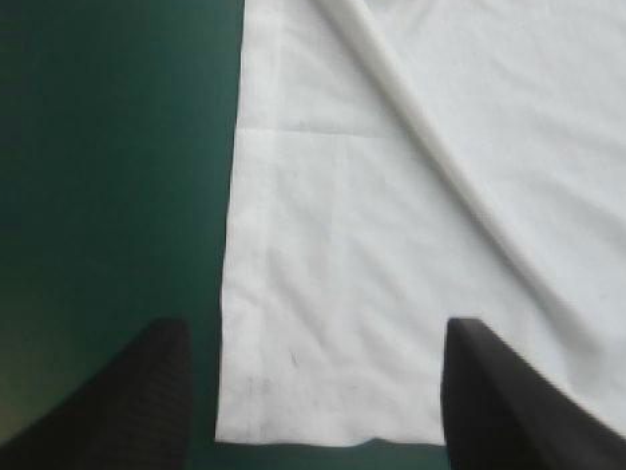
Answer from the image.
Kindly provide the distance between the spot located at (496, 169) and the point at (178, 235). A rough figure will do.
17 cm.
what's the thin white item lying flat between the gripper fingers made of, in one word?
fabric
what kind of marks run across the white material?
faint creases and a raised fold
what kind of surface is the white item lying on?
it's lying on a plain dark green surface.
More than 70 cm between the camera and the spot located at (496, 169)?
No.
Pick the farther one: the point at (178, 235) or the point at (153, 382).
The point at (178, 235).
